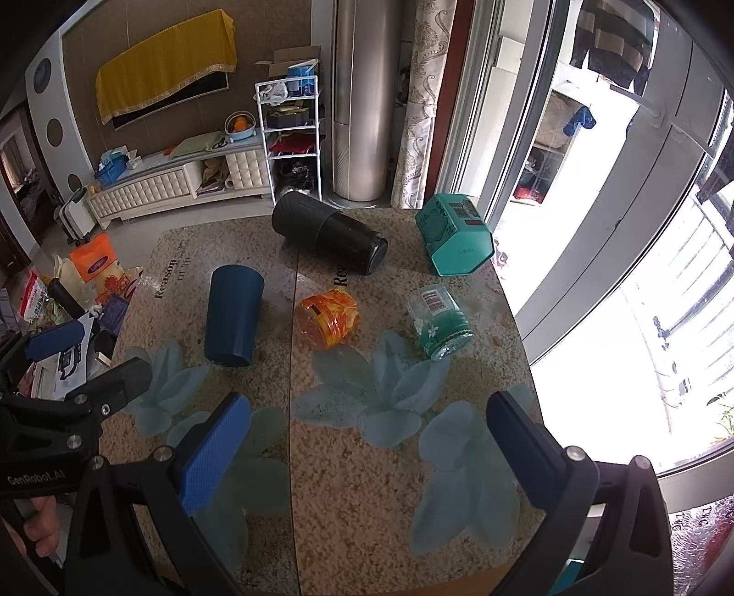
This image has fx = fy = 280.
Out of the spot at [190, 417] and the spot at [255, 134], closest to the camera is the spot at [190, 417].
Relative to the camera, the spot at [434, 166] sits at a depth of 145.5 centimetres.
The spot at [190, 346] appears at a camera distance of 34.2 centimetres.
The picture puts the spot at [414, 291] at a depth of 41.4 centimetres.
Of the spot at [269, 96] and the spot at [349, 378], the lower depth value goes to the spot at [349, 378].
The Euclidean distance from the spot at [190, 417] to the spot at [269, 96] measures 150.5 centimetres.
